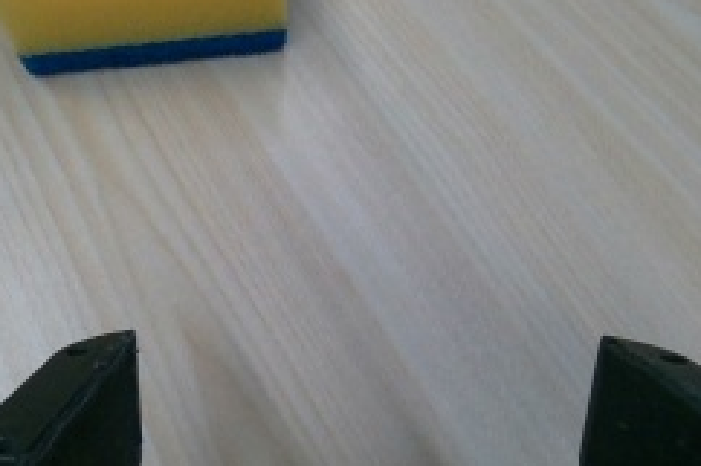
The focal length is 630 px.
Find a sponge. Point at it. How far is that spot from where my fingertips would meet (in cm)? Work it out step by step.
Where the fingertips would meet: pixel (350, 357), depth ≈ 11.2 cm
Sponge: pixel (85, 21), depth ≈ 14.7 cm
Ahead = object depth - fingertip depth = 14.7 - 11.2 = 3.5 cm
Right of the fingertips ≈ -5.9 cm
Down from the fingertips ≈ -7.7 cm
Total distance = √(ahead² + right² + down²) = √(3.5² + (-5.9)² + (-7.7)²) = 10.3 cm
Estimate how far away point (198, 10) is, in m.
0.15
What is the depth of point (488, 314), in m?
0.15
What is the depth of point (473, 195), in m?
0.16
